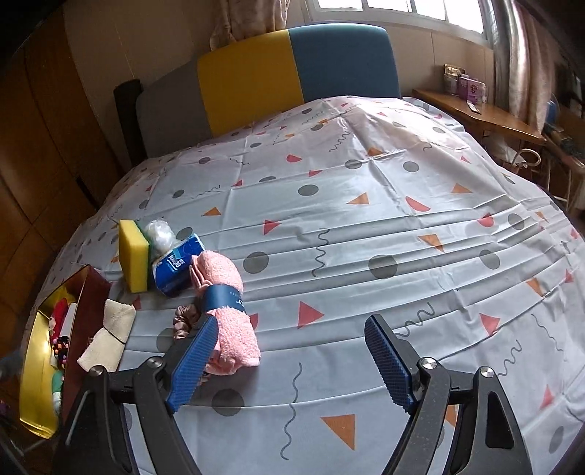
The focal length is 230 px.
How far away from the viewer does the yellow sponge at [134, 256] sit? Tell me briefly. Depth: 8.8 inches.
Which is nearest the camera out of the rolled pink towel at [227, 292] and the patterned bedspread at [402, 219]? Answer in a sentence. The rolled pink towel is the nearer one.
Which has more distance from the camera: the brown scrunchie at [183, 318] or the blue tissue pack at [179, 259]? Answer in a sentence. The blue tissue pack is further away.
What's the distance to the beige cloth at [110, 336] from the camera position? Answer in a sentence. I'd say 7.5 inches.
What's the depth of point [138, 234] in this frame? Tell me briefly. About 9.6 inches from the camera.
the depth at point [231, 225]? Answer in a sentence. That's 12.1 inches.
